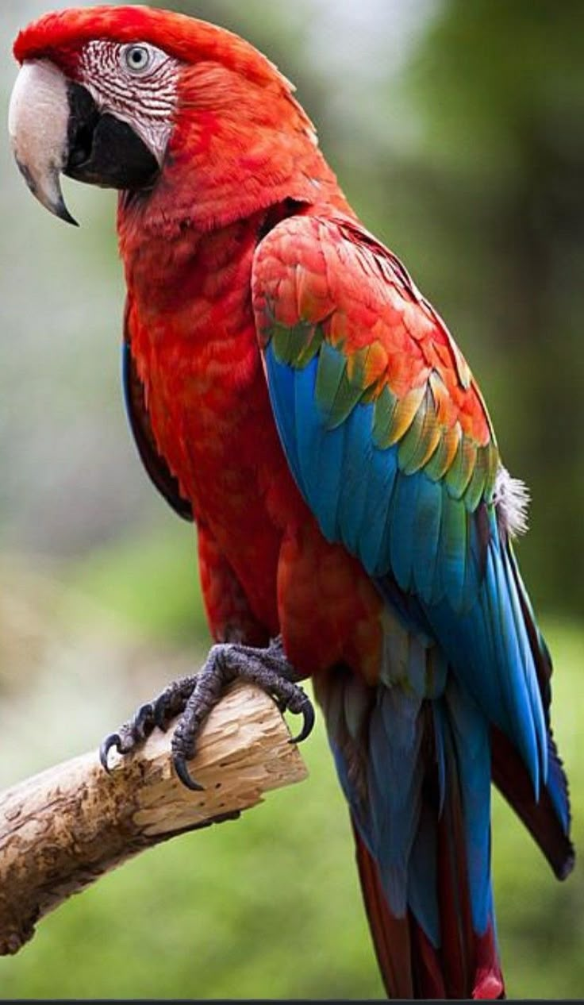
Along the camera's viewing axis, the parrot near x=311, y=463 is 1.19 m out.
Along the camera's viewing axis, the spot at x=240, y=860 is 1.65 m out.
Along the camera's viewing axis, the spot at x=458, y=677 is 1.25 m out.
